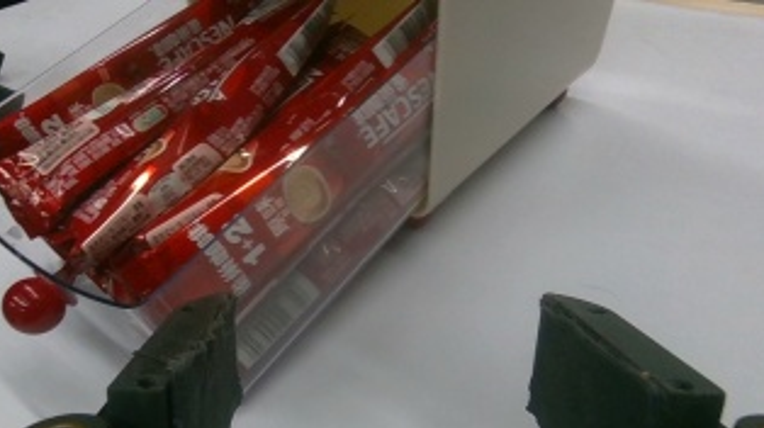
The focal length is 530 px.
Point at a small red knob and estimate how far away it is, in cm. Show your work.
Pixel: (35, 297)
Endpoints: (14, 284), (55, 325)
Apparent size = √((55 − 14)² + (325 − 284)²) = 58 px
Real size ≈ 1.7 cm
Distance from the camera = focal length × real size / apparent size = 530 × 1.7 / 58 = 15.5 cm
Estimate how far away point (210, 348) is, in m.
0.083
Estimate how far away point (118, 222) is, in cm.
15.4
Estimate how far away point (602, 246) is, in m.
0.205
